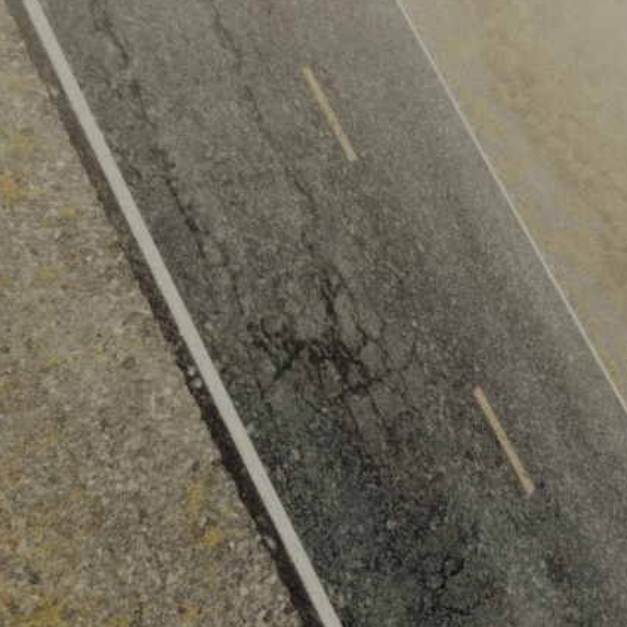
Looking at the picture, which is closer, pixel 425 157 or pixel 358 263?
pixel 358 263

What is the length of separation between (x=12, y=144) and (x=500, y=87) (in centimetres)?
1001

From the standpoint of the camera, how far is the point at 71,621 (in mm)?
4557

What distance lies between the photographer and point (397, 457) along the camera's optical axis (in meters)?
6.45

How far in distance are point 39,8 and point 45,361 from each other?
14.6 ft

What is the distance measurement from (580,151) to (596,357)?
5.60 m

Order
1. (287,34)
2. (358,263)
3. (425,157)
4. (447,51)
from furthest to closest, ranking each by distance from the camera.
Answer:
(447,51) → (425,157) → (287,34) → (358,263)

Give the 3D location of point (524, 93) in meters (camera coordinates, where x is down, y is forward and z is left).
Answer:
(-5.57, 11.46, -5.31)

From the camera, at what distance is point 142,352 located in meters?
5.40

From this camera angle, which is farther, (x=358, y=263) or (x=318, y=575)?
(x=358, y=263)

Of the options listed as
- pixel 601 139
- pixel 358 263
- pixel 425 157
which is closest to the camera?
pixel 358 263

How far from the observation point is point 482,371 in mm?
7636

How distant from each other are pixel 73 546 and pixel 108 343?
6.41ft

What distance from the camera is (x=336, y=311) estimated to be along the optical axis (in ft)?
21.6

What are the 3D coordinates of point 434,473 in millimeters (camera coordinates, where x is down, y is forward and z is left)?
(2160, 6653, -1650)

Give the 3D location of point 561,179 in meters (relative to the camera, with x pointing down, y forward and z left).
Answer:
(-3.29, 11.23, -6.03)

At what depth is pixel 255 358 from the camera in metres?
5.87

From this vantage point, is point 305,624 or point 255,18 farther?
point 255,18

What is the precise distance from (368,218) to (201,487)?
4.44 meters

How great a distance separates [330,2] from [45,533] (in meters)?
9.09

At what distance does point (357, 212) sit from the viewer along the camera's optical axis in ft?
23.7

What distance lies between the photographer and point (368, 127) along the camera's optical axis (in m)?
7.89

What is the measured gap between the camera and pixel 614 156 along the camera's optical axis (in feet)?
42.7
